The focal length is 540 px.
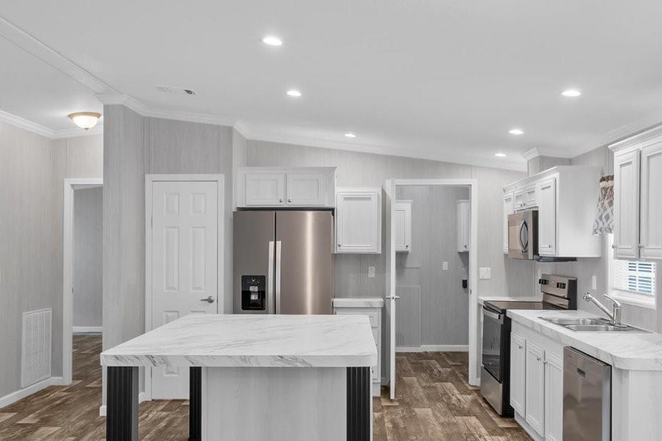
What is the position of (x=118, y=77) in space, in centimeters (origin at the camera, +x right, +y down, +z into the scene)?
(-154, -104, 407)

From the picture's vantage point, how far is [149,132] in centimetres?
521

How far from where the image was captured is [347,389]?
2.52 metres

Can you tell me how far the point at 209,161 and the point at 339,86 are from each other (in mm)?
1987

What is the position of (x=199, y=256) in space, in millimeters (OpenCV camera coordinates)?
(-1228, 340, 5137)

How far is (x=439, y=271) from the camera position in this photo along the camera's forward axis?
7269 millimetres

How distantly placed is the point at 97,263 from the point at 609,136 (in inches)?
311

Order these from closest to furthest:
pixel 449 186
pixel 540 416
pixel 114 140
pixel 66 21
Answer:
pixel 66 21
pixel 540 416
pixel 114 140
pixel 449 186

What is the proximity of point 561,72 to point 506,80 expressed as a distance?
33 cm

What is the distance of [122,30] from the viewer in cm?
307

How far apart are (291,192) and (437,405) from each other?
2414 mm

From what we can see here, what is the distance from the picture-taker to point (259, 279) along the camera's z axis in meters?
5.01

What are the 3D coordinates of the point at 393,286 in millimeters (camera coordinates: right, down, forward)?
(628, 659, 5346)

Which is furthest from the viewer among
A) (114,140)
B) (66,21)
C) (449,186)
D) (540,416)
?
(449,186)

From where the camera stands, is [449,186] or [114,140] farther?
[449,186]

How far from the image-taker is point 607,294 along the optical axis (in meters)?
3.84

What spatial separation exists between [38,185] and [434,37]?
4500 mm

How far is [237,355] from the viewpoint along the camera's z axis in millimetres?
2518

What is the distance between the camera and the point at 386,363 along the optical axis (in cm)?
543

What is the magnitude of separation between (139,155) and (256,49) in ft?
8.02

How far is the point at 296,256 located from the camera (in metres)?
5.00

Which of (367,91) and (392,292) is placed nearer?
(367,91)

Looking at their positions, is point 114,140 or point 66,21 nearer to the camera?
point 66,21
